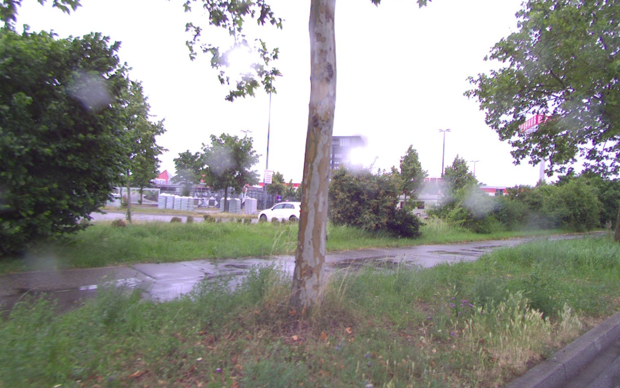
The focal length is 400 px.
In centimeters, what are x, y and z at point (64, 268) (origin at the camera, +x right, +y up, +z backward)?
(-491, -143, -784)

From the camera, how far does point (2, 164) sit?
25.2ft

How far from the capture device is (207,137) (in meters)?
35.9

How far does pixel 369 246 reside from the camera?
14.4 meters

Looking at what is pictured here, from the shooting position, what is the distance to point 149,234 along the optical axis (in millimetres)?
13905

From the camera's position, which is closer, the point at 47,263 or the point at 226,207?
the point at 47,263

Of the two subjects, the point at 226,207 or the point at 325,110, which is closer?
the point at 325,110

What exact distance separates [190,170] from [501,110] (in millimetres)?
46516

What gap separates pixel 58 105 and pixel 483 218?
22022 mm

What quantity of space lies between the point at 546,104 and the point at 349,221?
28.3 feet

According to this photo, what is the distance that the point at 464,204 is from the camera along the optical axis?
919 inches

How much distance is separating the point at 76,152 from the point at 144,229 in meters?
7.69

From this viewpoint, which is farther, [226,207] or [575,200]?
[226,207]

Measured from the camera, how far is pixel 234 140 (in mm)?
36592

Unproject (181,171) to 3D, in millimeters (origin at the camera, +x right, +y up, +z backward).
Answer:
(-17879, 2968, -55730)

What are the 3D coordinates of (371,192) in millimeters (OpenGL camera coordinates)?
(2639, 39, -17630)

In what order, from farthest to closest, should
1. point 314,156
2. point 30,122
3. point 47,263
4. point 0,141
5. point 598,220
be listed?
point 598,220
point 30,122
point 47,263
point 0,141
point 314,156

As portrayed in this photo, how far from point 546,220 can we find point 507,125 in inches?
657

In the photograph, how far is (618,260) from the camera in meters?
9.35

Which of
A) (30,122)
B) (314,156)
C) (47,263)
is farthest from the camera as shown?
(30,122)

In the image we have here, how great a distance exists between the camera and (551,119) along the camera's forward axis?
1611 centimetres

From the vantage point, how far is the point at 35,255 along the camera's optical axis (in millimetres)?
8465

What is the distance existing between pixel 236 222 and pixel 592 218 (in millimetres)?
27527
